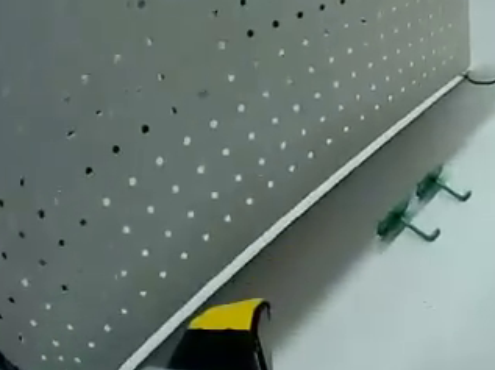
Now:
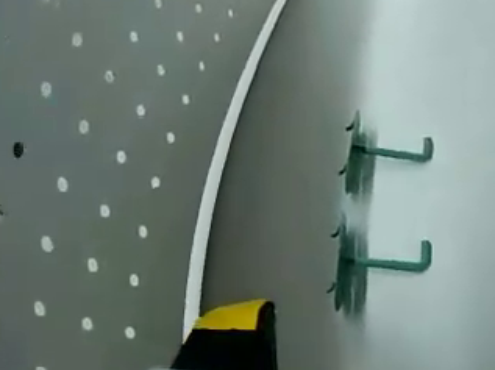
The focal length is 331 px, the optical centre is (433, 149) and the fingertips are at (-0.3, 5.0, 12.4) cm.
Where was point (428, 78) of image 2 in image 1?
[491, 166]
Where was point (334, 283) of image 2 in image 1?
[386, 220]
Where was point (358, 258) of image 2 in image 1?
[404, 220]
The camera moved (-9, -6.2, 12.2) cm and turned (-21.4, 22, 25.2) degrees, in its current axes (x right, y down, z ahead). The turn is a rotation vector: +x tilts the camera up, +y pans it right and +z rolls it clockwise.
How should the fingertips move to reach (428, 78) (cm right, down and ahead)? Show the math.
Match in image 1: (491, 166)
Lens distortion: small
Without the rotation = (491, 166) rotated by (21.4, -22, -25.2) degrees = (337, 41)
Disparity in x = 337 - 428 = -91 px
Pixels from centre = 337 - 433 = -96 px
Depth = (focal length * move right - pixels from centre * move ahead) / disparity = (331 * (-9) - (-96) * 12.2) / (-91) = (-2979 - (-1171.2)) / (-91) = -1807.8 / (-91) = 19.9 cm
Right of the camera = (x - centre x) * depth / focal length = (428 - 433) * 19.9 / 331 = -0.3 cm
Down from the camera = (y - centre y) * depth / focal length = (78 - 149) * 19.9 / 331 = -4.3 cm
Offset = (right, down, depth) - fingertips = (-0.3, -4.3, 19.9) - (-0.3, 5.0, 12.4) = (0.0, -9.3, 7.5) cm
Would closing now pinch that exact spot? no
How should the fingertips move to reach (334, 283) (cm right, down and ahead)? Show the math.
Match in image 1: (386, 220)
Lens distortion: large, but it mostly cancels out here
Without the rotation = (386, 220) rotated by (21.4, -22, -25.2) degrees = (259, 143)
Disparity in y = 143 - 283 = -140 px
Pixels from centre = 143 - 149 = -6 px
Depth = (focal length * move down - pixels from centre * move ahead) / disparity = (331 * (-6.2) - (-6) * 12.2) / (-140) = (-2052.2 - (-73.2)) / (-140) = -1979 / (-140) = 14.1 cm
Right of the camera ≈ -4.6 cm
Down from the camera ≈ 6.3 cm
Offset = (right, down, depth) - fingertips = (-4.6, 6.3, 14.1) - (-0.3, 5.0, 12.4) = (-4.3, 1.3, 1.7) cm
Would closing now pinch that exact spot? no
